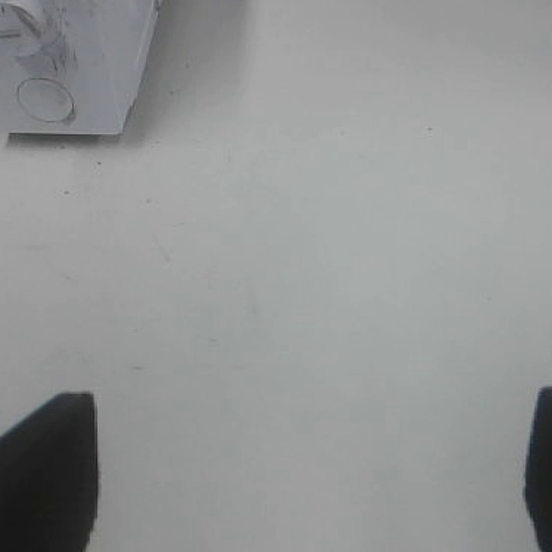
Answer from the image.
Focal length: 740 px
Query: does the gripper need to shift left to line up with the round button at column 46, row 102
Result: yes
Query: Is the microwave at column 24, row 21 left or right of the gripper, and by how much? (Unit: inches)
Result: 6.3 inches left
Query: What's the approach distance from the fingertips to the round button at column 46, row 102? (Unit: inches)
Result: ~15.8 inches
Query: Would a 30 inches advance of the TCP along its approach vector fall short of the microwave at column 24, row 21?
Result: no
